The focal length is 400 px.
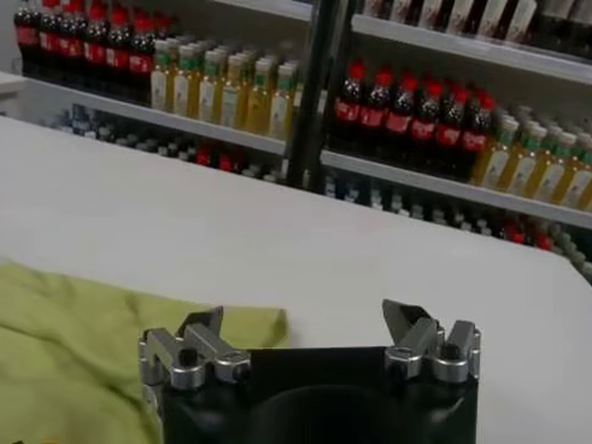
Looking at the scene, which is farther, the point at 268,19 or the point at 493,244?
the point at 268,19

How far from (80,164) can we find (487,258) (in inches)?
24.26

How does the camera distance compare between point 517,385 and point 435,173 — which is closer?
point 517,385

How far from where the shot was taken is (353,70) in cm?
105.2

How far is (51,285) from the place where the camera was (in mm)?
359

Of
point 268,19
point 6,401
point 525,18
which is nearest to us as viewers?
point 6,401

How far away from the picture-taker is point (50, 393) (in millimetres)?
271

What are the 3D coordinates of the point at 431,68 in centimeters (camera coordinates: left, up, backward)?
(-43.1, 49.0, -127.5)

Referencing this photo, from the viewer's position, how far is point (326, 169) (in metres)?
1.388

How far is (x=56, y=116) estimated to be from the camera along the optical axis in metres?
1.398

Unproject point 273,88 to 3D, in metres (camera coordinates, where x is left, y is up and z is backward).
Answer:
(0.065, 0.378, -1.139)

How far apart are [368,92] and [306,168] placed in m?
0.265

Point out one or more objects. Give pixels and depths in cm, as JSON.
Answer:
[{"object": "shelves", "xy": [509, 199], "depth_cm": 108.6}]

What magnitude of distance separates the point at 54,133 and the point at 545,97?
1.376 metres

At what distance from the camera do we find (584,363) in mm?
414

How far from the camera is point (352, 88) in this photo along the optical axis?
3.513 feet

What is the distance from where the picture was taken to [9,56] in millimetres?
1778

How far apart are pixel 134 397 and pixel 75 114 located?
4.720 ft
